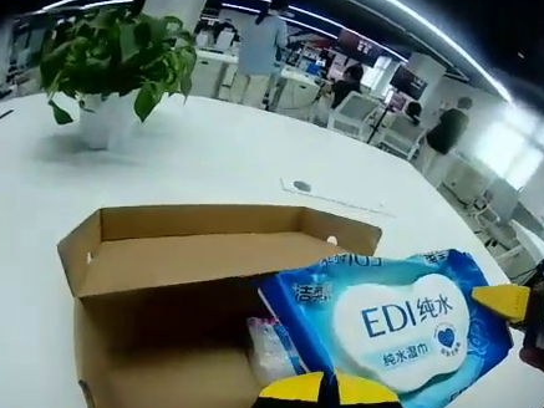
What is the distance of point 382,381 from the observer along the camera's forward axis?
10.0 cm

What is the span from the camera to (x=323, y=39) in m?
5.114

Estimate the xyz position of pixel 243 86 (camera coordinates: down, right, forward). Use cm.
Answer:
(-127.8, -36.2, 265.0)

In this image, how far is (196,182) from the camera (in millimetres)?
467

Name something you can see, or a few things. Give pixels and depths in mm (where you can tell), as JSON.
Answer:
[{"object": "small pale packet", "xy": [269, 348], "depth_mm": 210}, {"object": "brown cardboard shoe box", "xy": [157, 258], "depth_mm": 237}, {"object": "potted plant", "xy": [113, 59]}]

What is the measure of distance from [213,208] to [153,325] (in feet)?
0.572

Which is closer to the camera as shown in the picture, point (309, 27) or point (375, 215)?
point (375, 215)

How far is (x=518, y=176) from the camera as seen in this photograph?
9.568 feet

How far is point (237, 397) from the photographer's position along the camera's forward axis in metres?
0.190

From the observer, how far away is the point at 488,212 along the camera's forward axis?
2.142 metres

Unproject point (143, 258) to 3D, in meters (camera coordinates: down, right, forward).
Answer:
(0.046, -0.128, 0.232)

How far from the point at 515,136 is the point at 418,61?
2574 mm

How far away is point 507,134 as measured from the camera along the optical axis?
10.352ft

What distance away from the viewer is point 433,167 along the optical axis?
3154mm

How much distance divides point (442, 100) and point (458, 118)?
2611mm

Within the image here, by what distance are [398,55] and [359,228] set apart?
6.269 meters

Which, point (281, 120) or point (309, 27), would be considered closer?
point (281, 120)

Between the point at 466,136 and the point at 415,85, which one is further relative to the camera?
the point at 466,136
